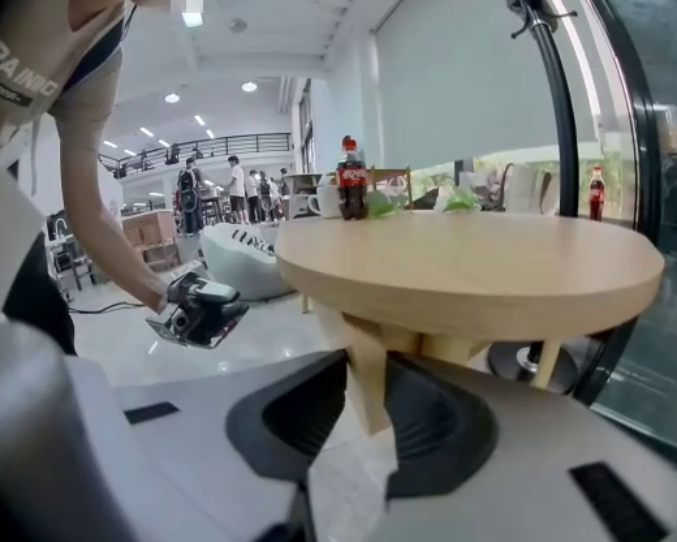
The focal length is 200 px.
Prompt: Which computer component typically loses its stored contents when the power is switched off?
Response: Random-access memory (RAM)

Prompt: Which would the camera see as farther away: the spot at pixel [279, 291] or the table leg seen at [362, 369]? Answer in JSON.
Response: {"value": "spot at pixel [279, 291]"}

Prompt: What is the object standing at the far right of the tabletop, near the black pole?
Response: A bottle with a red label

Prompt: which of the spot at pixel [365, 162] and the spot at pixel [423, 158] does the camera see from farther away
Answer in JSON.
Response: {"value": "spot at pixel [365, 162]"}

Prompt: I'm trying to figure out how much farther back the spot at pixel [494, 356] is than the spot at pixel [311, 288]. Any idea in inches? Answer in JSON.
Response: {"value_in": 15.2}

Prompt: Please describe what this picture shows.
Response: The picture shows a gripper's dark jaws in front of a round wooden table bearing bottles and a white mug, with a person at the left and several people in the background of a bright indoor space.

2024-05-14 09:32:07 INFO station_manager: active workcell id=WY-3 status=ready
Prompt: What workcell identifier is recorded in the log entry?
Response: WY-3

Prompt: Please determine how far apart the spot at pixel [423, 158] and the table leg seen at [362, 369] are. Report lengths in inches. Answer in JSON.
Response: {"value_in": 64.4}

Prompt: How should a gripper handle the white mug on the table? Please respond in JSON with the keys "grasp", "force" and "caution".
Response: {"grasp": "Hold the mug by its handle or around its body", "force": "gentle but secure", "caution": "Keep the mug upright in case it contains liquid, and avoid striking nearby objects"}

